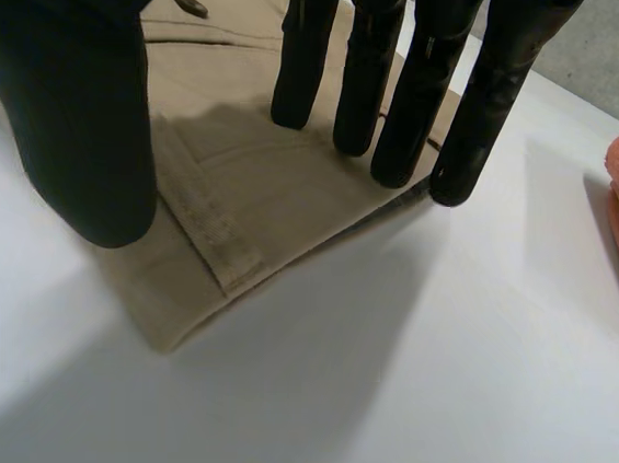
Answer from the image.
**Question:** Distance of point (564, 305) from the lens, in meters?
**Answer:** Its depth is about 0.205m.

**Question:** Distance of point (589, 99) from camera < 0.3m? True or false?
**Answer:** false

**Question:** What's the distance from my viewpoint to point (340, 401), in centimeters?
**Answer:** I'd say 12.7cm.

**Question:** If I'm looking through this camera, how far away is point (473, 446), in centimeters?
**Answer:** Point (473, 446) sits about 13.3cm away.

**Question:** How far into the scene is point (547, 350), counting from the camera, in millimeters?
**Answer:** About 178mm.

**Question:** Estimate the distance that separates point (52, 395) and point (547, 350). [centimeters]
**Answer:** They're about 17.6cm apart.

